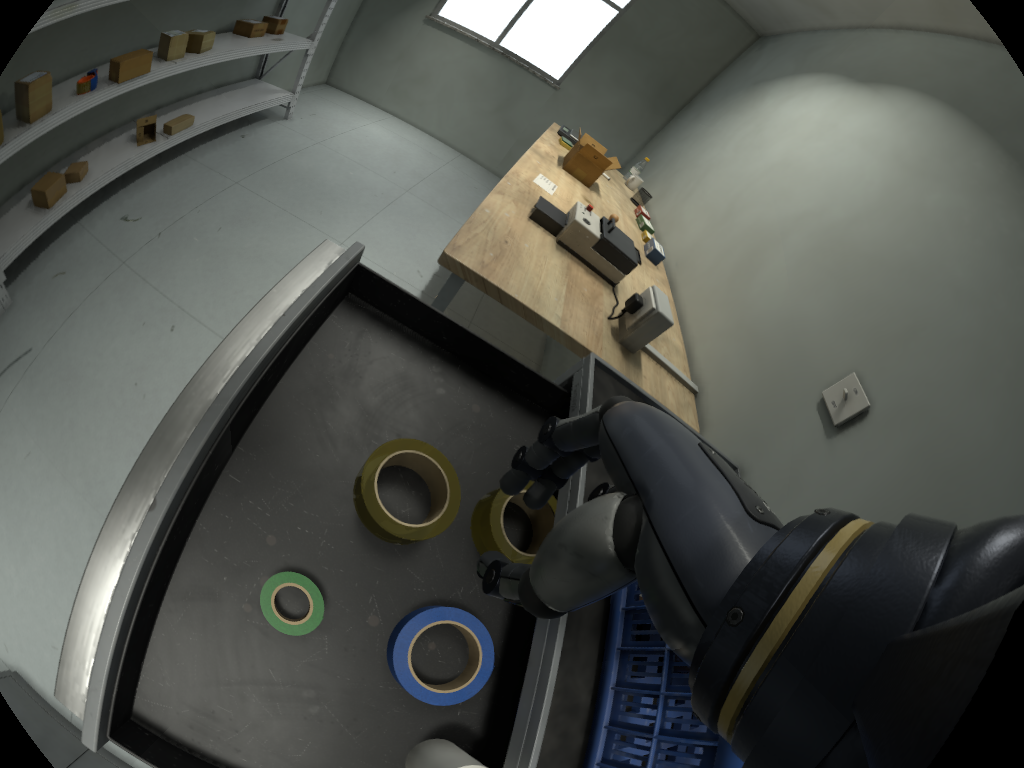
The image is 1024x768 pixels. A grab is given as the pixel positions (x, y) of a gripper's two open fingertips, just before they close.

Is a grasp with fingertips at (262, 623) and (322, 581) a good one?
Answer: Yes

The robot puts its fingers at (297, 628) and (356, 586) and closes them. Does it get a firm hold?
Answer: No

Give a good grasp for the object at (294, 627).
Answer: [[251, 596], [332, 606]]

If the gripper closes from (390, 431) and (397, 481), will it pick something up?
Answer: Yes

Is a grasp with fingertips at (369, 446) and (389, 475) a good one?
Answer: Yes

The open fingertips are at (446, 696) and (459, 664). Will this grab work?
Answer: No

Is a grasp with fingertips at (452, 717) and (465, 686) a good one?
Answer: No

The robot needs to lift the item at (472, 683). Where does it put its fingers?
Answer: [[415, 705], [429, 673]]

